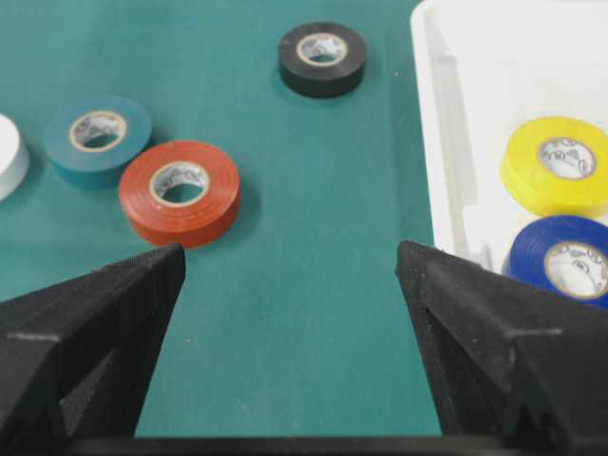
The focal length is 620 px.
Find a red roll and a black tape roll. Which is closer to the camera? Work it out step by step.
Red roll: pixel (195, 222), depth: about 36.1 cm
Black tape roll: pixel (321, 54), depth: about 46.8 cm
Compare the depths: 36.1 < 46.8
Closer to the camera: red roll
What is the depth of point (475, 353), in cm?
10.1
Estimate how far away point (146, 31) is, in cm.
48.7
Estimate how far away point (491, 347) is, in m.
0.09
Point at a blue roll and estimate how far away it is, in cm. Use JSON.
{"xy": [96, 135], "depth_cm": 42.2}
